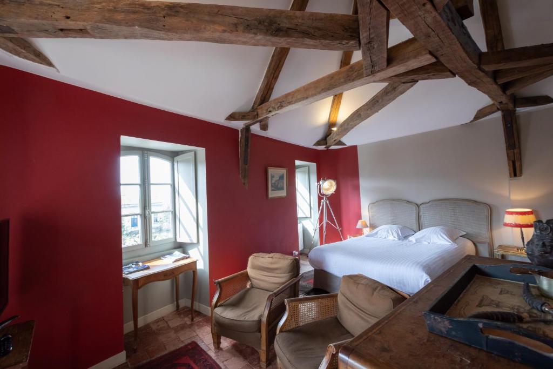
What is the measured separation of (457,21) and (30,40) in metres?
3.33

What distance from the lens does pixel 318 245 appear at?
239 inches

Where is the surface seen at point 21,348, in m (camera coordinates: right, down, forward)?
(-1.58, 1.02, 1.49)

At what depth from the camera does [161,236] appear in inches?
140

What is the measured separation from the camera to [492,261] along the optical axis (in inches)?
58.1

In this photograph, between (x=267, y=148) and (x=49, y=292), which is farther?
(x=267, y=148)

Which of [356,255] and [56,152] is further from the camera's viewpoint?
[356,255]

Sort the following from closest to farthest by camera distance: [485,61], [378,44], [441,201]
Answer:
1. [378,44]
2. [485,61]
3. [441,201]

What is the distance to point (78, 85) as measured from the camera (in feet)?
7.55

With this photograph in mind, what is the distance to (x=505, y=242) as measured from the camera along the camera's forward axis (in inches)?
148

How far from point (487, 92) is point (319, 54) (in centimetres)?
206

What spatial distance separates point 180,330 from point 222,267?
89 centimetres

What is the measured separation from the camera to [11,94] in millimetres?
1946

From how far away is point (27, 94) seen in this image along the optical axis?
2.03 m

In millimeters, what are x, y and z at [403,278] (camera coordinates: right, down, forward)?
(1468, 1089, 2773)

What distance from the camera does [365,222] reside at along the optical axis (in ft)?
16.4

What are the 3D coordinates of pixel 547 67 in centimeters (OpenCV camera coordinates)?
(264, -113, 232)

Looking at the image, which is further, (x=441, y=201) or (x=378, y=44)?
(x=441, y=201)

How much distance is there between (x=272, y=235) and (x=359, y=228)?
6.77 feet

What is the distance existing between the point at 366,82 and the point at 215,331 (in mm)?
3006

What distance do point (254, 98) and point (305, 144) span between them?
2097 mm

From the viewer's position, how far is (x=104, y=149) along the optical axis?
245 centimetres

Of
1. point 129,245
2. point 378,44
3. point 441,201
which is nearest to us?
point 378,44
